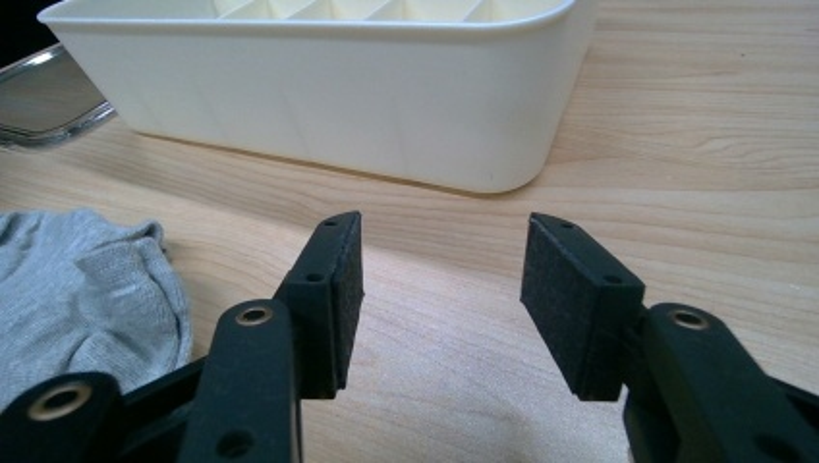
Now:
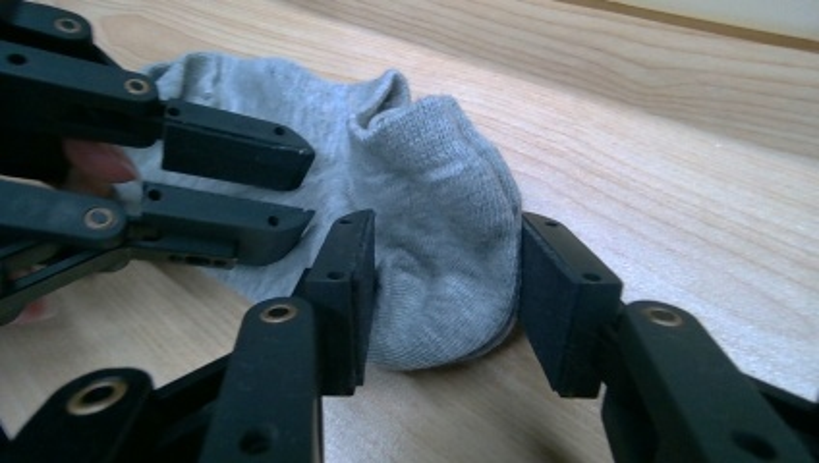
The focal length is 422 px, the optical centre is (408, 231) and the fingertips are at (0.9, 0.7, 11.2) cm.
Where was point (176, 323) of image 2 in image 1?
out of view
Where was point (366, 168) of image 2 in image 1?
[80, 284]
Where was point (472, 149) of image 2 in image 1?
[145, 276]
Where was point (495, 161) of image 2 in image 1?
[166, 282]
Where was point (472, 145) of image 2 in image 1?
[147, 273]
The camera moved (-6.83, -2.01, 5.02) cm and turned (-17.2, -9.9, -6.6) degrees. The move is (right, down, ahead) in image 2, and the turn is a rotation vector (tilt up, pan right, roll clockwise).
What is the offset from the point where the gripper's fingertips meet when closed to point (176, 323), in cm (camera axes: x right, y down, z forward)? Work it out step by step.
In image 1: out of view, so can't triangulate
Depth ≈ 12.7 cm
Right of the camera = (x - centre x) * depth / focal length = (176 - 408) * 12.7 / 422 = -7.0 cm
Down from the camera = (y - centre y) * depth / focal length = (323 - 231) * 12.7 / 422 = 2.8 cm
Offset = (right, down, depth) - fingertips = (-7.0, 2.8, 12.7) - (0.9, 0.7, 11.2) = (-7.9, 2.1, 1.5) cm
Would the fingertips close on that exact spot? no
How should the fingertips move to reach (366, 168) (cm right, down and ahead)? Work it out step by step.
In image 1: (80, 284)
Lens distortion: small
Corrected for the turn = (80, 284) rotated by (17.2, 9.9, 6.6) degrees = (183, 126)
Disparity in x = 183 - 366 = -183 px
Pixels from centre = 183 - 408 = -225 px
Depth = (focal length * move right - pixels from centre * move ahead) / disparity = (422 * (-6.83) - (-225) * 5.02) / (-183) = (-2882.26 - (-1129.5)) / (-183) = -1752.76 / (-183) = 9.6 cm
Right of the camera = (x - centre x) * depth / focal length = (366 - 408) * 9.6 / 422 = -1.0 cm
Down from the camera = (y - centre y) * depth / focal length = (168 - 231) * 9.6 / 422 = -1.4 cm
Offset = (right, down, depth) - fingertips = (-1.0, -1.4, 9.6) - (0.9, 0.7, 11.2) = (-1.9, -2.1, -1.6) cm
Would the fingertips close on that exact spot? no
